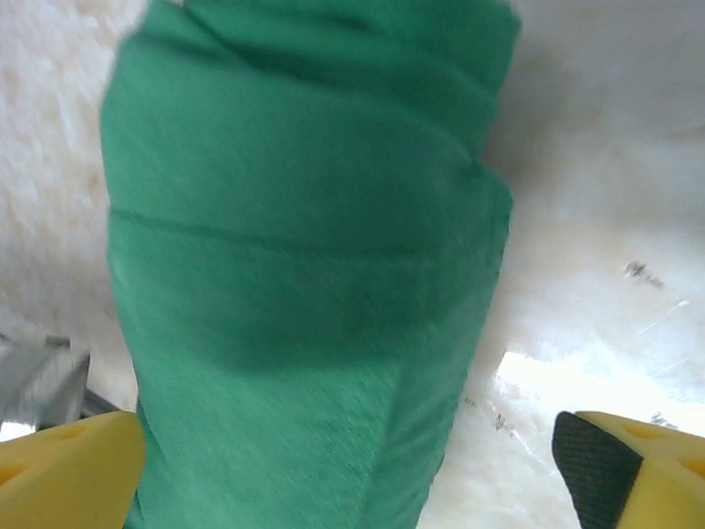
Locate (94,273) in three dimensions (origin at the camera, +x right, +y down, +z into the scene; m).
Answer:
(-0.208, 0.004, 0.346)

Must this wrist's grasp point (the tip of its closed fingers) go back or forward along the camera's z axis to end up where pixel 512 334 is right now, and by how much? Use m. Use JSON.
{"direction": "forward", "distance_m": 0.078}

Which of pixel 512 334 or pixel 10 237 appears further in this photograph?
pixel 10 237

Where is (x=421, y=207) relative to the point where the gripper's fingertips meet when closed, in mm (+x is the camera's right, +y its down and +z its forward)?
(15, -49, 4)

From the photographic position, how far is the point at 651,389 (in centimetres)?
14.9

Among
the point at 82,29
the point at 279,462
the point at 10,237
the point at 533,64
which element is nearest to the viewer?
the point at 279,462

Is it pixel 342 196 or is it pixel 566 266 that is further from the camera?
pixel 566 266

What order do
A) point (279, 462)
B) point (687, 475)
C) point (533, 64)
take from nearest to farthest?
point (687, 475) < point (279, 462) < point (533, 64)

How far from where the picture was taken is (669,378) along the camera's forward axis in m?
0.146

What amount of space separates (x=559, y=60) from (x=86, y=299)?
0.380 m

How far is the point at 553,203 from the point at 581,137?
0.023 m

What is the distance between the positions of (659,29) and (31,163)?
436 millimetres

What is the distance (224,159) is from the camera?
0.091 metres

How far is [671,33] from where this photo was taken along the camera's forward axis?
127 mm

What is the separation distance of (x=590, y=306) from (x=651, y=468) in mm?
97

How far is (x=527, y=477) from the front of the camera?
18.2cm

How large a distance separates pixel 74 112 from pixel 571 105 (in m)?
0.327

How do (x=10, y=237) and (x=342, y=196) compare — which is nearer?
(x=342, y=196)

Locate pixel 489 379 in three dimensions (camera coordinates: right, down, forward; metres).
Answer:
(0.057, 0.046, 0.181)

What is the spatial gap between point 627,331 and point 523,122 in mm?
81

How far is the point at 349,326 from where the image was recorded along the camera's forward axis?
0.099m

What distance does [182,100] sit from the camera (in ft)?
0.298

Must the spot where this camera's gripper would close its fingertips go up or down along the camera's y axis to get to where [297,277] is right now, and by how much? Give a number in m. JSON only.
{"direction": "up", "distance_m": 0.034}

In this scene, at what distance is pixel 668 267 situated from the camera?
139 millimetres

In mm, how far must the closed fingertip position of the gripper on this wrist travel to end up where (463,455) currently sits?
124

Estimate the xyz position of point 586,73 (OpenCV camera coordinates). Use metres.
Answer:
(0.076, -0.064, 0.140)

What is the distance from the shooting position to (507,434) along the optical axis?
0.182 metres
